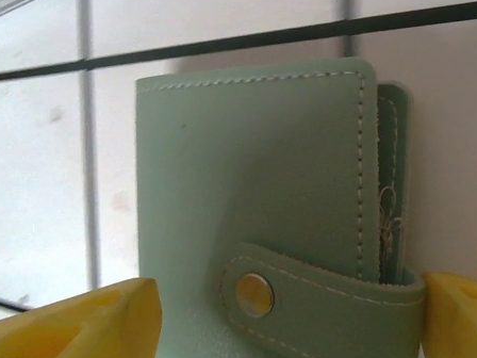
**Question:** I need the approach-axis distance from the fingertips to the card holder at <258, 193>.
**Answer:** 0.011 meters

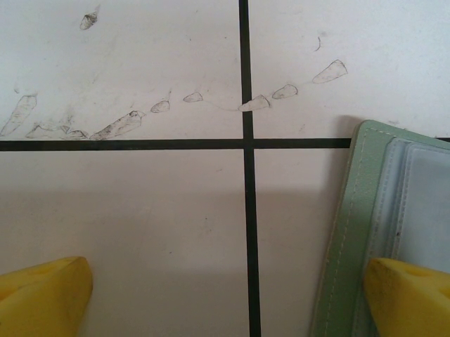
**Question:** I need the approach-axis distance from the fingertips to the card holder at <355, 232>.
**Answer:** 0.008 meters

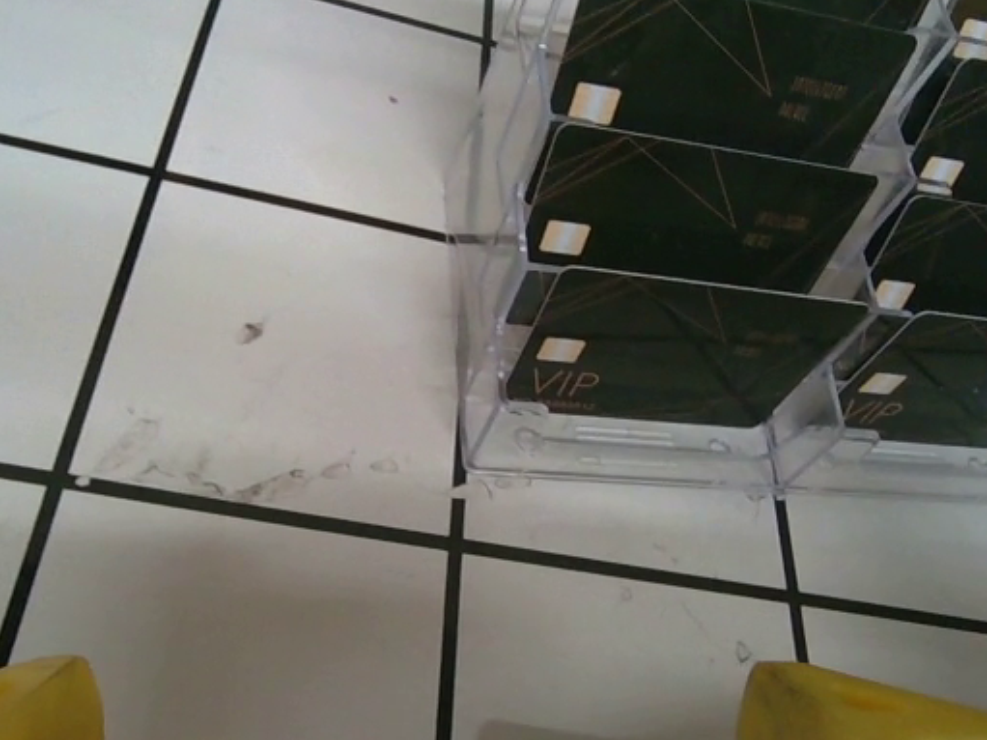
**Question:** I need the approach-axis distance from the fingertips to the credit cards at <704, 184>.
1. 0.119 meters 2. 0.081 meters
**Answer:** 1. 0.119 meters

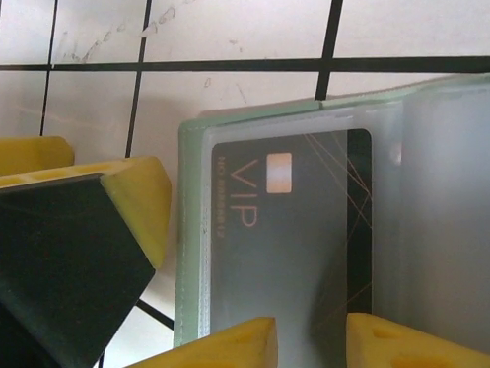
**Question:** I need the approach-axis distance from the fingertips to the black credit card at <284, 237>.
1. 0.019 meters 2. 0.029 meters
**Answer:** 2. 0.029 meters

